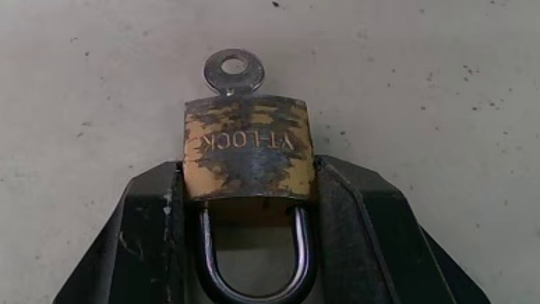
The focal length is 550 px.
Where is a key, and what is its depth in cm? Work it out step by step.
Position in the image: (235, 70)
Opposite edges: (204, 72), (264, 72)
Span in pixels = 264 − 204 = 60 px
Real span ≈ 1.2 cm
Distance = focal length × real span / span in pixels = 550 × 1.2 / 60 = 11.0 cm
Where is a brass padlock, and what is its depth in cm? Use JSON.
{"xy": [249, 149], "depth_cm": 9.2}
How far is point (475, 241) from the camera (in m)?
0.100
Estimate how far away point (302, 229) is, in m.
0.089
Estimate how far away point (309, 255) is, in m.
0.087
